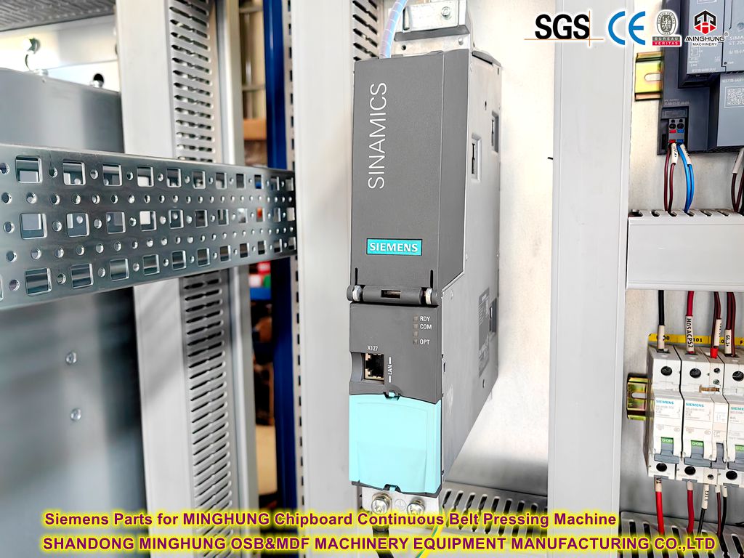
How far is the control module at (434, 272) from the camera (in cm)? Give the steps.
Edge pixels: (428, 53), (419, 496)
True size ≈ 29.1 cm
Size in pixels = √((428 − 419)² + (496 − 53)²) = 443 px
Focal length ≈ 580 px
Depth = focal length × true size / size in pixels = 580 × 29.1 / 443 = 38.1 cm
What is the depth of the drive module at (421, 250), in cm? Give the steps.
Edge pixels: (430, 51), (421, 506)
True size ≈ 29.9 cm
Size in pixels = √((430 − 421)² + (506 − 51)²) = 455 px
Depth = focal length × true size / size in pixels = 580 × 29.9 / 455 = 38.1 cm
